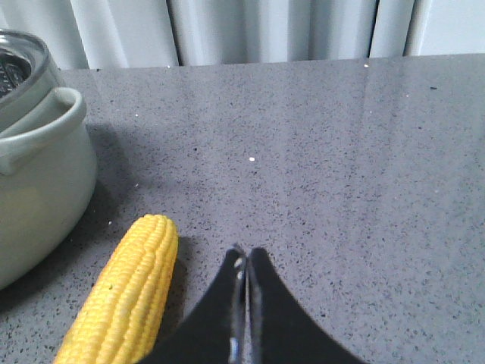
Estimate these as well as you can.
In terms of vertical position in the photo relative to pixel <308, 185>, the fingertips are further down.
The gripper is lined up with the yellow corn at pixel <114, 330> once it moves 0.071 metres left and 0.079 metres down.
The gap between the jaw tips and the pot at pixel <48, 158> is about 0.204 metres.
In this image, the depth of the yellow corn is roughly 0.203 metres.
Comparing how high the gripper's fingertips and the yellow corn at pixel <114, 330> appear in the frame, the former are higher.
